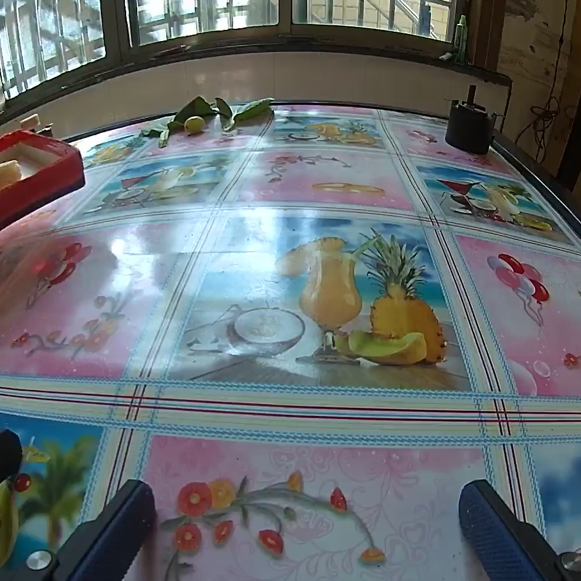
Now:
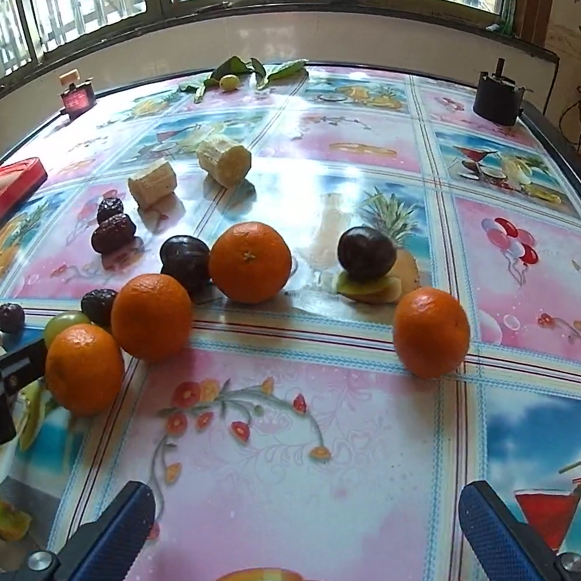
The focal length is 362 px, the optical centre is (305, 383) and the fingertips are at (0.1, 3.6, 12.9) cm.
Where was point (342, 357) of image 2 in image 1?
[377, 436]
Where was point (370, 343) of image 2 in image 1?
[406, 413]
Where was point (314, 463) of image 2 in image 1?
[367, 568]
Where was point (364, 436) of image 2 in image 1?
[417, 527]
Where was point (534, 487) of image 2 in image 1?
out of view
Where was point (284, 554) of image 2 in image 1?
out of view
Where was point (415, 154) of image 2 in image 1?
[402, 191]
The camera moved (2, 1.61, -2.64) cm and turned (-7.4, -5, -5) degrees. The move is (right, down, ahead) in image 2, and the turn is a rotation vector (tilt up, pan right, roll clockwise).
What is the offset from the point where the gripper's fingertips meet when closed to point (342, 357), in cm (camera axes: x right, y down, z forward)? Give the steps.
In image 1: (377, 436)
Lens distortion: small
Corrected for the turn = (377, 436) rotated by (7.4, 5, 5) degrees = (407, 397)
Parallax in x = 407 - 342 = 65 px
Pixels from centre = 407 - 305 = 102 px
Depth = (focal length * move right - pixels from centre * move ahead) / parallax = (362 * 2 - 102 * (-2.64)) / 65 = (724 - (-269.28)) / 65 = 993.28 / 65 = 15.3 cm
Right of the camera = (x - centre x) * depth / focal length = (342 - 305) * 15.3 / 362 = 1.6 cm
Down from the camera = (y - centre y) * depth / focal length = (357 - 383) * 15.3 / 362 = -1.1 cm
From the fingertips = (right, down, depth) - fingertips = (1.6, -1.1, 15.3) - (0.1, 3.6, 12.9) = (1.5, -4.7, 2.4) cm
Would closing now pinch that exact spot? no
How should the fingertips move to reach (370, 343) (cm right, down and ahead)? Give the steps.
In image 1: (406, 413)
Lens distortion: small
Corrected for the turn = (406, 413) rotated by (7.4, 5, 5) degrees = (439, 377)
Parallax in x = 439 - 370 = 69 px
Pixels from centre = 439 - 305 = 134 px
Depth = (focal length * move right - pixels from centre * move ahead) / parallax = (362 * 2 - 134 * (-2.64)) / 69 = (724 - (-353.76)) / 69 = 1077.76 / 69 = 15.6 cm
Right of the camera = (x - centre x) * depth / focal length = (370 - 305) * 15.6 / 362 = 2.8 cm
Down from the camera = (y - centre y) * depth / focal length = (343 - 383) * 15.6 / 362 = -1.7 cm
From the fingertips = (right, down, depth) - fingertips = (2.8, -1.7, 15.6) - (0.1, 3.6, 12.9) = (2.7, -5.3, 2.7) cm
Would closing now pinch that exact spot? no
